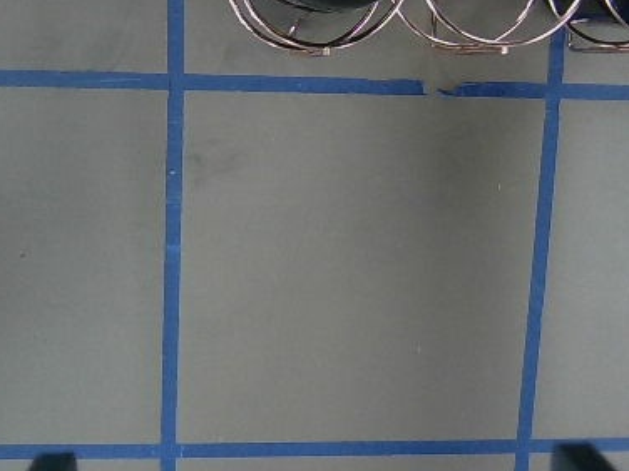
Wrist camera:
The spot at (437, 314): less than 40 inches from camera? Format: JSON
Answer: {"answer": true}
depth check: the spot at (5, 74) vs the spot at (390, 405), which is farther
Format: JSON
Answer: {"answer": "spot at (390, 405)"}
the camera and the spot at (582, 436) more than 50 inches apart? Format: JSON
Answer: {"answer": false}
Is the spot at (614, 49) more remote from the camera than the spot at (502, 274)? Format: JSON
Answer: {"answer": false}
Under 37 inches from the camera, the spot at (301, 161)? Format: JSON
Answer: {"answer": true}
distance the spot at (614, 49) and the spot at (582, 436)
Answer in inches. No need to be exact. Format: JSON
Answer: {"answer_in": 10}
